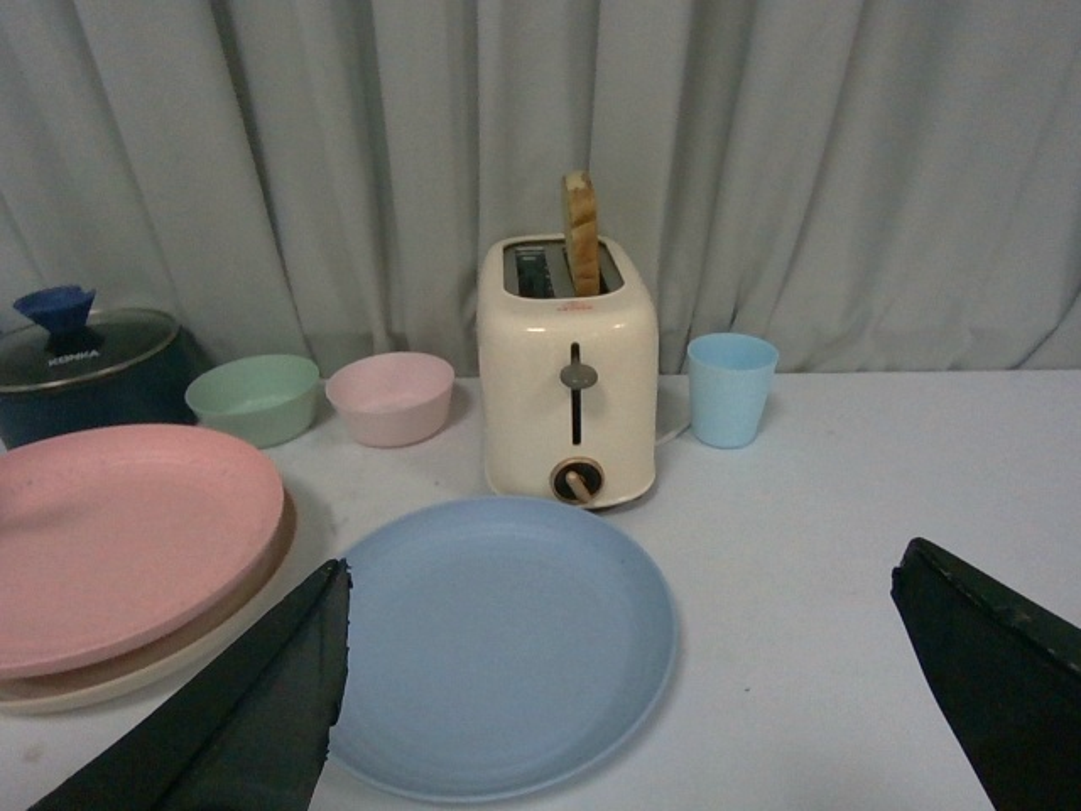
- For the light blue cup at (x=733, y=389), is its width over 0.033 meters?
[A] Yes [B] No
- [A]
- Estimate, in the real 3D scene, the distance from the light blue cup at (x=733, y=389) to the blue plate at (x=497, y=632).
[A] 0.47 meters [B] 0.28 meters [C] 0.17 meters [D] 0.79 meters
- [B]
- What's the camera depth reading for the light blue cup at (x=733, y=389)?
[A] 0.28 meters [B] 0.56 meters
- [B]
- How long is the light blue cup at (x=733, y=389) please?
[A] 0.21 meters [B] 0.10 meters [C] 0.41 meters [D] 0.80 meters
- [B]
